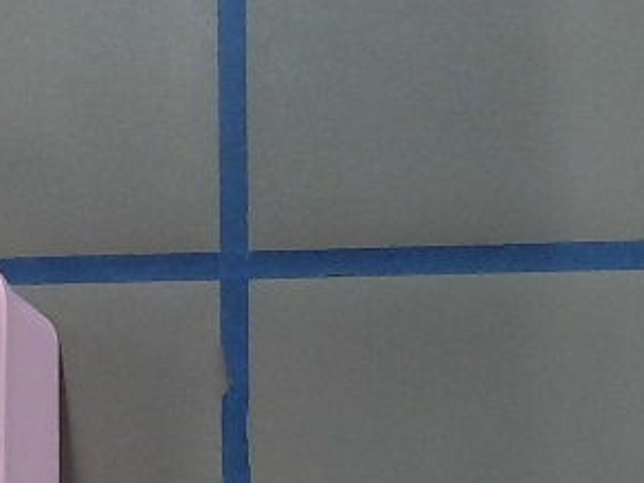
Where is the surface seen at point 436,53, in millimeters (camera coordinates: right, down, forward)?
(40, -67, 379)

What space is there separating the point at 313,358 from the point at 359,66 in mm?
107

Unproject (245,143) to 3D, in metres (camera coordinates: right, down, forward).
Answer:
(-0.028, -0.035, 0.372)

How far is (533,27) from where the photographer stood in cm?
38.2

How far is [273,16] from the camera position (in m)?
0.379

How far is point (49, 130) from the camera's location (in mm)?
369

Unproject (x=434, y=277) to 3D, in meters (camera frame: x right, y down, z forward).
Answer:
(0.039, 0.013, 0.369)

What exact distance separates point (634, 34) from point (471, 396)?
141 mm

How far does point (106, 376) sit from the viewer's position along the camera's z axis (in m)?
0.359

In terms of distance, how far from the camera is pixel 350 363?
364 mm

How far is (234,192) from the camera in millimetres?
370

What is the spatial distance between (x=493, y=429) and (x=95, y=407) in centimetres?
14.1

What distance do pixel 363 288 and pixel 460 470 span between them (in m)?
0.072

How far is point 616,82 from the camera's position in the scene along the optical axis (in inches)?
14.99

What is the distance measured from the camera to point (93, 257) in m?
0.365

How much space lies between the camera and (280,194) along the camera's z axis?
1.216 ft

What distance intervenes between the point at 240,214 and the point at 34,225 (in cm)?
7.6

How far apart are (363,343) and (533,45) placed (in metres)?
0.122
